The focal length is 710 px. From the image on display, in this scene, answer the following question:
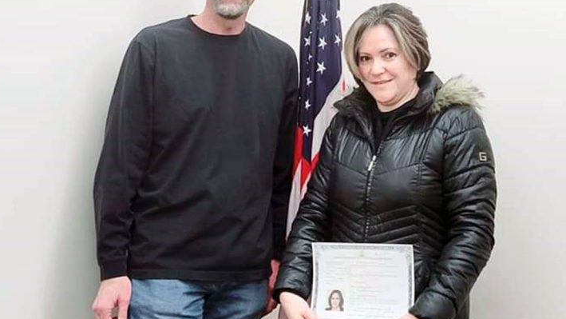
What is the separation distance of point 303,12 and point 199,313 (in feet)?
3.35

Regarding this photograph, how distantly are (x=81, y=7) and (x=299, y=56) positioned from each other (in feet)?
2.31

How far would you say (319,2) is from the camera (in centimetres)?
228

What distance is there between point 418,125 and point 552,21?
0.74 metres

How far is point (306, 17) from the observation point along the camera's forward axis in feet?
7.55

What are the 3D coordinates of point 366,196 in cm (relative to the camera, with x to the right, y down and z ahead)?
(20, 9, 172)

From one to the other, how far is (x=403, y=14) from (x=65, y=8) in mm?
906

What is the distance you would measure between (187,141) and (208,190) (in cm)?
15

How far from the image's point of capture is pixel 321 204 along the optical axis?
1840mm

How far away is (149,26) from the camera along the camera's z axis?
6.89 feet

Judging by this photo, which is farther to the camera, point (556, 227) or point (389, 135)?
point (556, 227)

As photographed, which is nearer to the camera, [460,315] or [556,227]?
[460,315]

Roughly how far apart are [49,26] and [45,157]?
1.12 ft

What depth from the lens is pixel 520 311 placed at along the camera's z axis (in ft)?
7.29

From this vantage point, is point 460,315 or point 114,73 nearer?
point 460,315

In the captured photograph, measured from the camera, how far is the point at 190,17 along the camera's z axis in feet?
6.82

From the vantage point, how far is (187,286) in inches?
76.3

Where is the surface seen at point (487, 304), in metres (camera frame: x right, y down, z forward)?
(0.67, 0.47, 2.29)

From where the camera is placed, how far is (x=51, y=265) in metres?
1.94

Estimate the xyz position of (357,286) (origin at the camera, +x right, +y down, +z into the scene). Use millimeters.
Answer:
(177, 302, 1685)

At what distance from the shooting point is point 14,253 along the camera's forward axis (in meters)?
1.82
